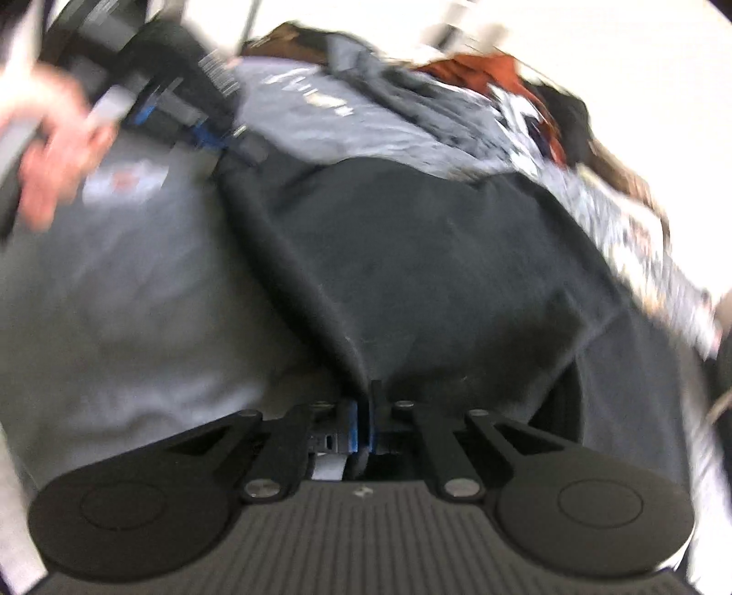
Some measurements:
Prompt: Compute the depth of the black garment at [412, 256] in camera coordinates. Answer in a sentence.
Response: I'd say 10.2 inches.

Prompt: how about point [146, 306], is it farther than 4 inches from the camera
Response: yes

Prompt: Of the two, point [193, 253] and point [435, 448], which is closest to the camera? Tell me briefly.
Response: Closer: point [435, 448]

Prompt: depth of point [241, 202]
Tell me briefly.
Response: Depth: 8.1 inches.

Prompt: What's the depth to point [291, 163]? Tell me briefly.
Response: Close to 10.5 inches.

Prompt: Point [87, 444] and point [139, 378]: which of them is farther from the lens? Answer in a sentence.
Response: Point [139, 378] sits farther back.

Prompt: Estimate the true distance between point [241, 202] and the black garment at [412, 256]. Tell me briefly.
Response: Around 5.2 inches, point to point.

